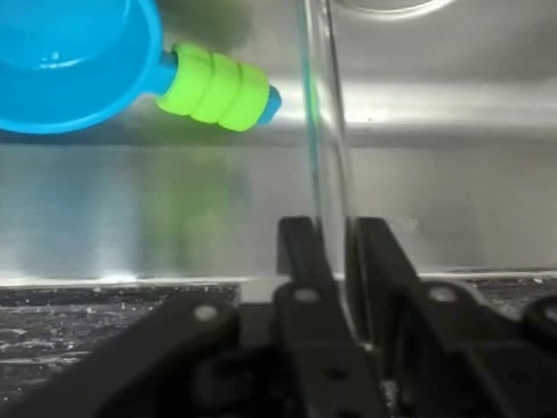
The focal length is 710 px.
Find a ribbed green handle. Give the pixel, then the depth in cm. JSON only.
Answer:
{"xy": [216, 87], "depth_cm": 36.2}

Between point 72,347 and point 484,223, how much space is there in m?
0.248

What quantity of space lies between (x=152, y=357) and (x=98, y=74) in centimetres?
29.0

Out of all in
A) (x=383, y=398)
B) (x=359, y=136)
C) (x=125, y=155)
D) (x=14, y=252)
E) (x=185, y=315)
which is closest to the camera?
(x=383, y=398)

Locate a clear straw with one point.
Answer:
[327,118]

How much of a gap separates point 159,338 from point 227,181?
305 millimetres

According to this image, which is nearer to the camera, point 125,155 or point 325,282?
point 325,282

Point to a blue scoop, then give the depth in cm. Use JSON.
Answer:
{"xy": [32, 22], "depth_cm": 35.8}

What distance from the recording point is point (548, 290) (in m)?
0.406

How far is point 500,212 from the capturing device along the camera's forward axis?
0.443m

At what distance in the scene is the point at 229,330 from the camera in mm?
118

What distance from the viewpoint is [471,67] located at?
0.449m

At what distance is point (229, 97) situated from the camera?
0.366 meters

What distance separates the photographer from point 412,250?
0.411 m

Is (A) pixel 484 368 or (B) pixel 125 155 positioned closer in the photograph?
(A) pixel 484 368

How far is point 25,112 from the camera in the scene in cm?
36.4

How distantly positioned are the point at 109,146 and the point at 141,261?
82 mm

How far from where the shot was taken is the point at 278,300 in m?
0.129

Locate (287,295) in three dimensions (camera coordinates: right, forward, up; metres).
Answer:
(0.001, 0.130, -0.016)

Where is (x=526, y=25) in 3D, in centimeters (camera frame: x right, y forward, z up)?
(14.4, 42.8, 10.8)
